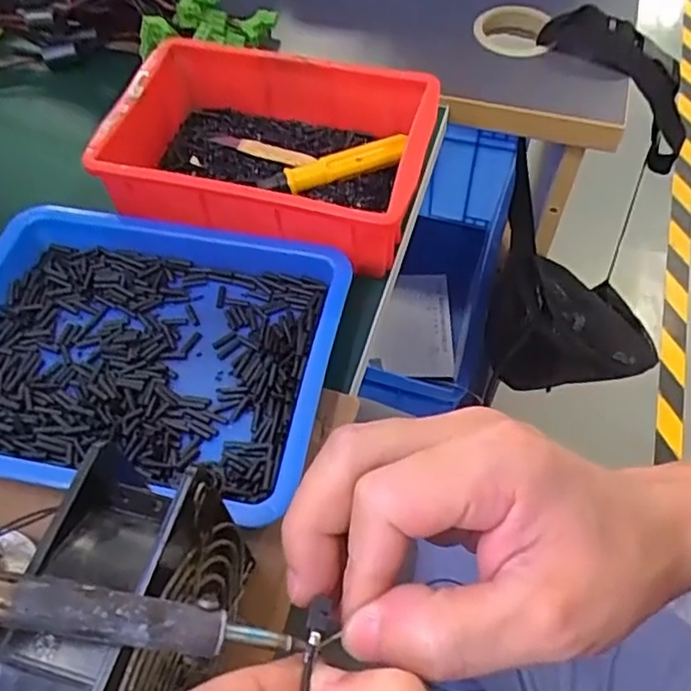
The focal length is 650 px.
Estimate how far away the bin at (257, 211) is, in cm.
42.3
